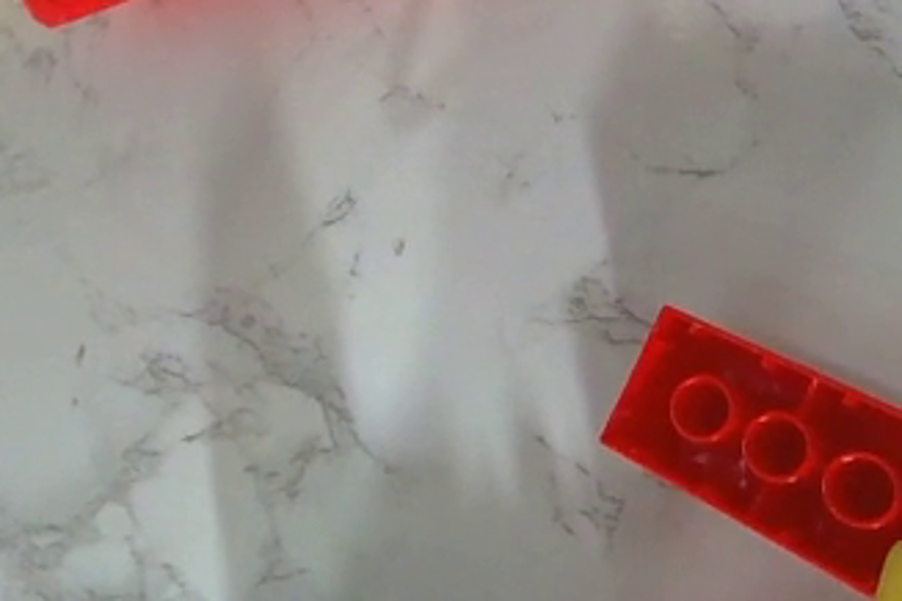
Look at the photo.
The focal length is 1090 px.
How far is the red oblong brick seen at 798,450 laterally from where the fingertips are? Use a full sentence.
The lateral offset of the red oblong brick seen at 798,450 from the gripper fingertips is 85mm right.
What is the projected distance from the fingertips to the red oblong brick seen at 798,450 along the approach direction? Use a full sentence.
To be level with the red oblong brick seen at 798,450, the gripper must still advance 94mm.
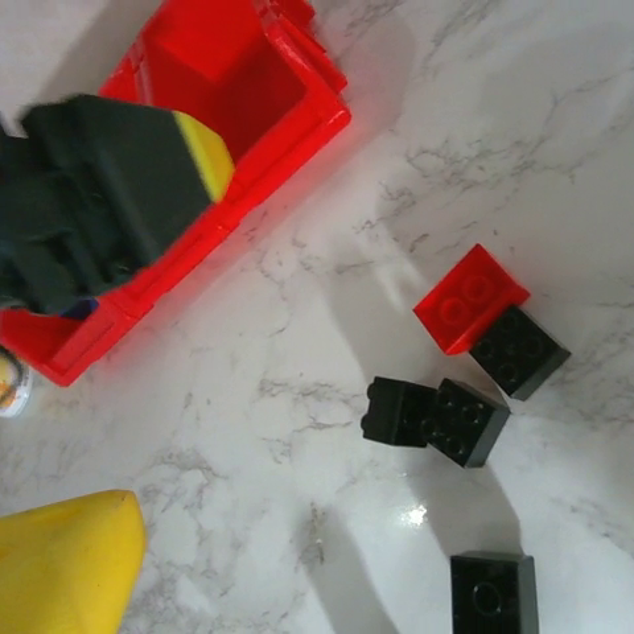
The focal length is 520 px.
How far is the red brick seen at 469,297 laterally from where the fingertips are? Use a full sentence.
The lateral offset of the red brick seen at 469,297 from the gripper fingertips is 33mm right.
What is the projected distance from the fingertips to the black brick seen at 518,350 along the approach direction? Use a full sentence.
To be level with the black brick seen at 518,350, the gripper must still advance 137mm.
